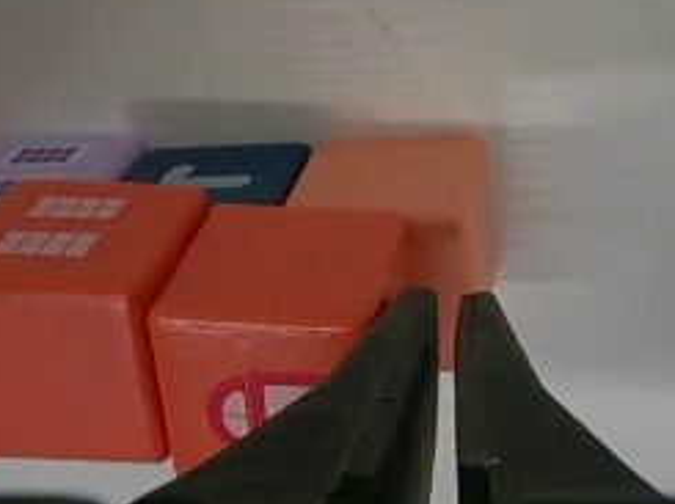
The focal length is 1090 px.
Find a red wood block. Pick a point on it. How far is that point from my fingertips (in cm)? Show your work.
Where the fingertips would meet: at (444, 315), depth: about 14.9 cm
Red wood block: at (276, 293), depth: about 14.2 cm
Ahead = object depth - fingertip depth = 14.2 - 14.9 = -0.7 cm
Right of the fingertips: about -2.2 cm
Down from the fingertips: about -0.4 cm
Distance = sqrt(ahead^2 + right^2 + down^2) = sqrt((-0.7)^2 + (-2.2)^2 + (-0.4)^2) = 2.3 cm
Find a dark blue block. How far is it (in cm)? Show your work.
Position in the image: (252, 172)
Edge pixels: (128, 174), (298, 174)
Span in pixels = 298 - 128 = 170 px
Actual span: about 3.0 cm
Distance from the camera = focal length * actual span / span in pixels = 1090 * 3.0 / 170 = 19.2 cm
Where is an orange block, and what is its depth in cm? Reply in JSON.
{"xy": [42, 296], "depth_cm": 13.7}
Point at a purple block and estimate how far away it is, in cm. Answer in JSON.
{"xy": [17, 158], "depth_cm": 18.6}
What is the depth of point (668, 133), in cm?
18.4
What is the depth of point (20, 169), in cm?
18.2
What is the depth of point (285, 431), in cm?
9.3
